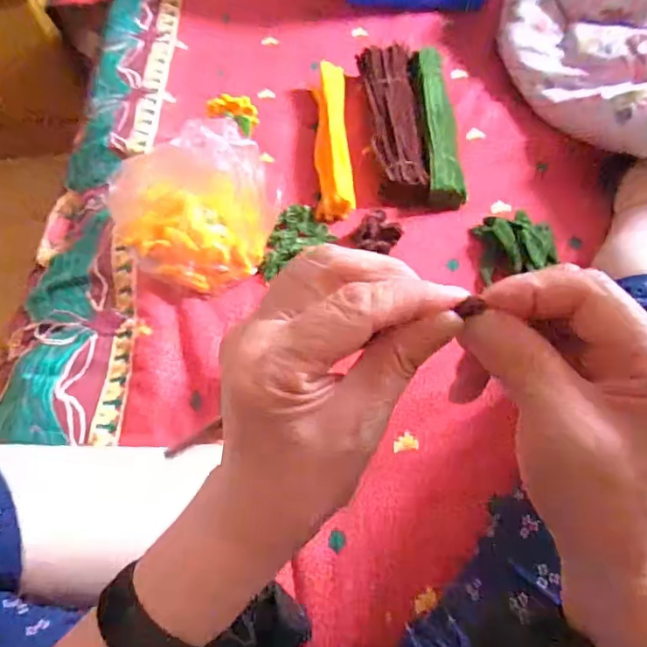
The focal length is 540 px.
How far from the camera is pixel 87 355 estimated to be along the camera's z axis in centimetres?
63.1

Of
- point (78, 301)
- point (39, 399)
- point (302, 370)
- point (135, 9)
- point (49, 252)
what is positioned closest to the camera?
point (302, 370)

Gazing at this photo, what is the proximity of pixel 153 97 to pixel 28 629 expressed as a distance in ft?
2.50

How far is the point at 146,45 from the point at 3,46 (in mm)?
671

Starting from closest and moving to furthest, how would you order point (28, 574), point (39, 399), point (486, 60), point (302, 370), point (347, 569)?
point (302, 370) → point (28, 574) → point (347, 569) → point (39, 399) → point (486, 60)

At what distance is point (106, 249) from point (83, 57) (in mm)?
905

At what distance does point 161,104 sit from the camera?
84.6cm

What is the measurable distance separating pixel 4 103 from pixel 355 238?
120.5cm

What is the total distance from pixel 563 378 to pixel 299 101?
2.569 feet

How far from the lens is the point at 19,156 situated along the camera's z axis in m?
1.47

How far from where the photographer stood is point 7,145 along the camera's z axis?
1.45m

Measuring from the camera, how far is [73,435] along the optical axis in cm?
57.1

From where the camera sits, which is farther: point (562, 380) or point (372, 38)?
point (372, 38)

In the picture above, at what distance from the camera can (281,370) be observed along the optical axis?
0.601ft

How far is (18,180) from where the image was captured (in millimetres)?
1486

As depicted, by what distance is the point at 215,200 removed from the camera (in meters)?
0.59

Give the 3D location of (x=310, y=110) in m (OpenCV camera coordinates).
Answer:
(-0.020, -0.338, 0.855)

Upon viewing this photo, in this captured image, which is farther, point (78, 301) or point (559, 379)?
point (78, 301)

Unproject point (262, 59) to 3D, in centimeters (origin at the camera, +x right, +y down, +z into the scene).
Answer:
(-10.3, -44.7, 91.0)

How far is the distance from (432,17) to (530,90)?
0.27 meters

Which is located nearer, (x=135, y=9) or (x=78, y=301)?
(x=78, y=301)

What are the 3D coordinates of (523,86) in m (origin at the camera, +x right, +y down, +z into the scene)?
(0.293, -0.347, 0.790)

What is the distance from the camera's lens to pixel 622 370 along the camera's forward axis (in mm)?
182
